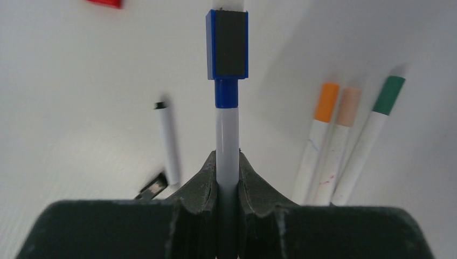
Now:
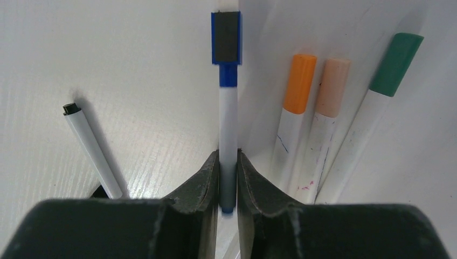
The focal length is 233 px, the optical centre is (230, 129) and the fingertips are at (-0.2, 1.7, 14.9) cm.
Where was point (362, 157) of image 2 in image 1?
[367, 162]
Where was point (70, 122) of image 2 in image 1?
[156, 116]
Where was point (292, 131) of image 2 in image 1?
[320, 135]
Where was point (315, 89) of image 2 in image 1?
[336, 107]
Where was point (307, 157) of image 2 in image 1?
[329, 157]
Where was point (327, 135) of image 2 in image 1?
[344, 140]
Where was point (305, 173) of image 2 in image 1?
[326, 170]
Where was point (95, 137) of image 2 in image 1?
[171, 130]
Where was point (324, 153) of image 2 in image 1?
[341, 154]
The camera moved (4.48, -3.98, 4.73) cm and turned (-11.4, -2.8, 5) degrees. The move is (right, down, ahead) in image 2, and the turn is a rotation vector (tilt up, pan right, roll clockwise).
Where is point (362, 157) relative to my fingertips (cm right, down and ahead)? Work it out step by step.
Same point in image 1: (367, 162)
Lens distortion: small
Without the rotation = (367, 162) rotated by (11.4, 2.8, -5) degrees = (383, 103)
Parallax in y = 103 - 157 = -54 px
Pixels from centre = 103 - 129 = -26 px
Depth = (focal length * move down - pixels from centre * move ahead) / parallax = (233 * (-3.98) - (-26) * 4.73) / (-54) = (-927.34 - (-122.98)) / (-54) = -804.36 / (-54) = 14.9 cm
Right of the camera ≈ 8.6 cm
Down from the camera ≈ 1.8 cm
From the fingertips = (right, down, depth) - fingertips = (8.6, 1.8, 14.9) - (-0.2, 1.7, 14.9) = (8.8, 0.1, 0.0) cm
Is that point where the fingertips would close? no
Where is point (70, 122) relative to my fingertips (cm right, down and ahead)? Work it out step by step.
Same point in image 1: (156, 116)
Lens distortion: small
Without the rotation = (156, 116) rotated by (11.4, 2.8, -5) degrees = (164, 75)
Parallax in x = 164 - 70 = 94 px
Pixels from centre = 164 - 230 = -66 px
Depth = (focal length * move right - pixels from centre * move ahead) / parallax = (233 * 4.48 - (-66) * 4.73) / 94 = (1043.84 - (-312.18)) / 94 = 1356.02 / 94 = 14.4 cm
Right of the camera = (x - centre x) * depth / focal length = (70 - 230) * 14.4 / 233 = -9.9 cm
Down from the camera = (y - centre y) * depth / focal length = (122 - 129) * 14.4 / 233 = -0.4 cm
From the fingertips = (right, down, depth) - fingertips = (-9.9, -0.4, 14.4) - (-0.2, 1.7, 14.9) = (-9.7, -2.1, -0.5) cm
Is that point where the fingertips would close? no
